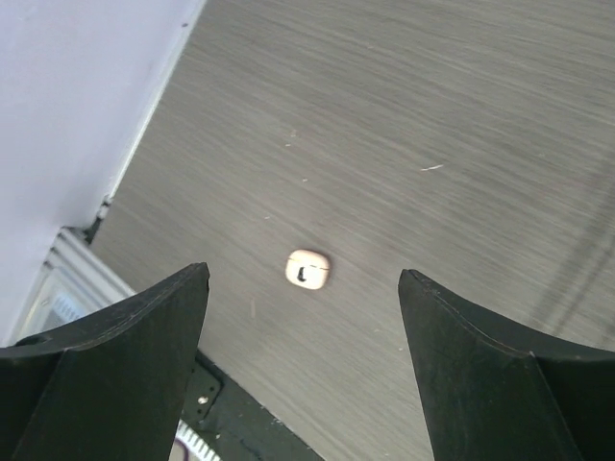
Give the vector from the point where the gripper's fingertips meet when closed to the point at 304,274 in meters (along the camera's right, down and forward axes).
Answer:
(-0.003, 0.036, 0.313)

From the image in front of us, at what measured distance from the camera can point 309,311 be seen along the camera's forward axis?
0.482 metres

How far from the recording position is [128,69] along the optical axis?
60.5 cm

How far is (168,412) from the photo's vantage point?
0.355 ft

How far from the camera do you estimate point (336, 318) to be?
46.9 centimetres

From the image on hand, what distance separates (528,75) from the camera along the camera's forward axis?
0.406 metres

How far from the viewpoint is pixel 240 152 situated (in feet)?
1.751

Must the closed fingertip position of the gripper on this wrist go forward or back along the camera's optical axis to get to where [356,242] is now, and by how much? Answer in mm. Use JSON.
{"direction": "forward", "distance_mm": 316}

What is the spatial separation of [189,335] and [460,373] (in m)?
0.085

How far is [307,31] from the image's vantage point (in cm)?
50.6

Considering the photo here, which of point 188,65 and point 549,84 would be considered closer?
point 549,84

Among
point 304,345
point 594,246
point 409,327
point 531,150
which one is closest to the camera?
point 409,327

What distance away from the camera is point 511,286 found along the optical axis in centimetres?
40.0

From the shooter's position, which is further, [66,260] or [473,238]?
[66,260]

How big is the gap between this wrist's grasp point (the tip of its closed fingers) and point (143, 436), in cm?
7.6

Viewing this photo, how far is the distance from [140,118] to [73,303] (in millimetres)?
333

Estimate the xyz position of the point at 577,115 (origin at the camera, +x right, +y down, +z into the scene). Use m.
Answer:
(0.279, -0.119, 0.387)

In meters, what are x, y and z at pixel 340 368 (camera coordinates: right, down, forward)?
(0.039, 0.171, 0.463)

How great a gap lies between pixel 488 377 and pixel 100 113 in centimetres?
68.6

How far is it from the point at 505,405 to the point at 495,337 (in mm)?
14

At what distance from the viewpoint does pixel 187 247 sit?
0.557 metres

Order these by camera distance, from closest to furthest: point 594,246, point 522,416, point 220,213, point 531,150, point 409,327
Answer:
1. point 522,416
2. point 409,327
3. point 594,246
4. point 531,150
5. point 220,213

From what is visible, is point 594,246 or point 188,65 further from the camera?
point 188,65

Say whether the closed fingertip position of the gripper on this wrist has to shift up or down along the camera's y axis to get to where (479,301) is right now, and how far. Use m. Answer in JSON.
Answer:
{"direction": "down", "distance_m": 0.060}

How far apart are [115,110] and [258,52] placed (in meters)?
0.273

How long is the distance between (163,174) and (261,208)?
18.4 cm

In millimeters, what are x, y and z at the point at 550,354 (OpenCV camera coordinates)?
(39, 20, 60)
